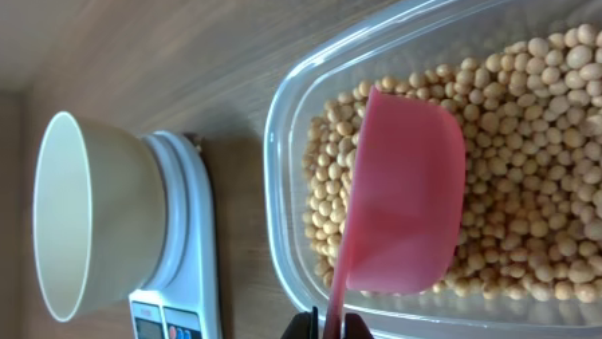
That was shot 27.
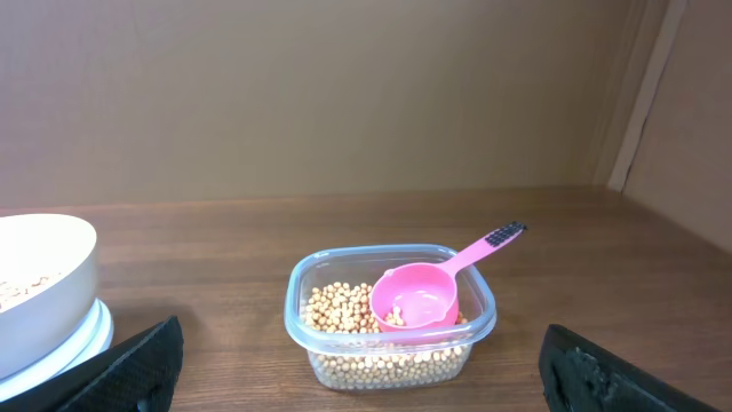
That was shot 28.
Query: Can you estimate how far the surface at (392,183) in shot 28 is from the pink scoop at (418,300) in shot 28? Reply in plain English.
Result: The real-world distance between the pink scoop at (418,300) in shot 28 and the surface at (392,183) in shot 28 is approximately 33 cm.
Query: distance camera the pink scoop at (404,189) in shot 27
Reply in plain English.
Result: Judging by eye, the pink scoop at (404,189) in shot 27 is 13 cm from the camera.
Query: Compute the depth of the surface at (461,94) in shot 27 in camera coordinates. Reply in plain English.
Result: The depth of the surface at (461,94) in shot 27 is 17 cm.
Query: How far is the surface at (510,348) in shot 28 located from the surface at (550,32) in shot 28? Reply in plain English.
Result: The distance from the surface at (510,348) in shot 28 to the surface at (550,32) in shot 28 is 48 cm.
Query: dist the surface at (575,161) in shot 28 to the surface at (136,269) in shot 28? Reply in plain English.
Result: The distance separating the surface at (575,161) in shot 28 and the surface at (136,269) in shot 28 is roughly 71 cm.
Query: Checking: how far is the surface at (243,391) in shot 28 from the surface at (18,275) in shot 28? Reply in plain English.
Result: The estimated distance from the surface at (18,275) in shot 28 to the surface at (243,391) in shot 28 is 24 cm.
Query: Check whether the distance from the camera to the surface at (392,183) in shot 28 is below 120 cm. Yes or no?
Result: Yes
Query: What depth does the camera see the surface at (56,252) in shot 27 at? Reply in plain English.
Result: The surface at (56,252) in shot 27 is at a depth of 42 cm.
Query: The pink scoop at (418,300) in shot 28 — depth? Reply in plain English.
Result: The camera is separated from the pink scoop at (418,300) in shot 28 by 33 cm.
